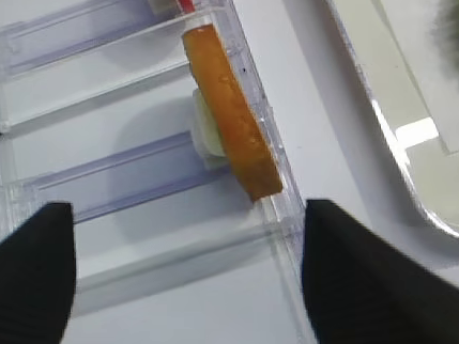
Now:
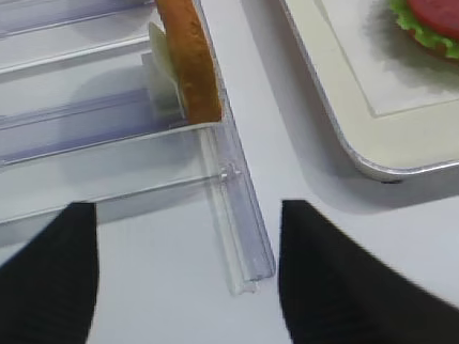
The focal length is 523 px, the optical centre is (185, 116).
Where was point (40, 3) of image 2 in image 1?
[60, 23]
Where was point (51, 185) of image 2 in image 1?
[112, 249]
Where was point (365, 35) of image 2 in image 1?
[433, 44]
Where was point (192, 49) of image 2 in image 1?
[251, 158]
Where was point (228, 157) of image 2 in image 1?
[289, 209]
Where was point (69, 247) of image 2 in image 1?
on the gripper
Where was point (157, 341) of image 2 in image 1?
out of view
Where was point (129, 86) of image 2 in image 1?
[174, 125]
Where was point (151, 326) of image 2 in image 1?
out of view
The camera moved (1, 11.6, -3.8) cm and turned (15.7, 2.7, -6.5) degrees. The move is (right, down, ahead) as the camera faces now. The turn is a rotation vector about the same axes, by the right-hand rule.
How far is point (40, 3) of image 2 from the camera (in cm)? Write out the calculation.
Match in image 1: (60, 23)
Lens distortion: small
Without the rotation = (60, 23) rotated by (-15.7, -2.7, 6.5) degrees = (39, 152)
Shift in y = 152 - 3 = 149 px
Pixels from centre = 152 - 116 = 36 px
Depth = (focal length * move down - pixels from centre * move ahead) / shift = (523 * 11.6 - 36 * (-3.8)) / 149 = (6066.8 - (-136.8)) / 149 = 6203.6 / 149 = 41.6 cm
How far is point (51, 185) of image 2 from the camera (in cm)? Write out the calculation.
Match in image 1: (112, 249)
Lens distortion: small
Without the rotation = (112, 249) rotated by (-15.7, -2.7, 6.5) degrees = (51, 407)
Shift in y = 407 - 185 = 222 px
Pixels from centre = 407 - 116 = 291 px
Depth = (focal length * move down - pixels from centre * move ahead) / shift = (523 * 11.6 - 291 * (-3.8)) / 222 = (6066.8 - (-1105.8)) / 222 = 7172.6 / 222 = 32.3 cm
